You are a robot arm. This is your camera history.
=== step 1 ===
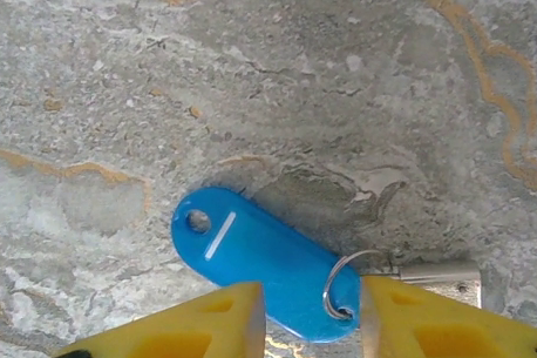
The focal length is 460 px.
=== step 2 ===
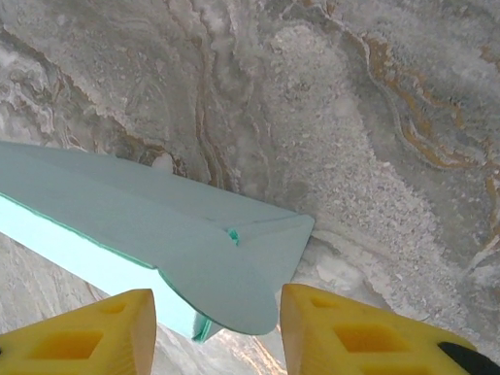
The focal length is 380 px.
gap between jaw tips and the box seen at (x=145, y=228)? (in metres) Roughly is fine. About 0.04 meters.
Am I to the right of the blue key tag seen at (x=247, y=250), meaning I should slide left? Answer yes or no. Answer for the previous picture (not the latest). yes
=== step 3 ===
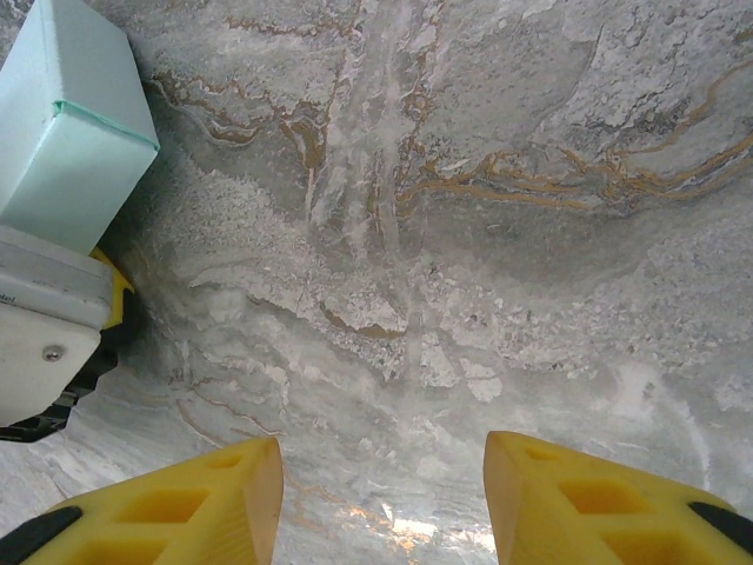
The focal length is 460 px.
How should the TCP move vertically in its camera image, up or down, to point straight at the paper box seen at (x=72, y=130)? I'd say up.
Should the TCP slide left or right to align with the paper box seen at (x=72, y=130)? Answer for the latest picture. Left!
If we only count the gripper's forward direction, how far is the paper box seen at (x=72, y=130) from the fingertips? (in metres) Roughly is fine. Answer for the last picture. Something like 0.12 meters.
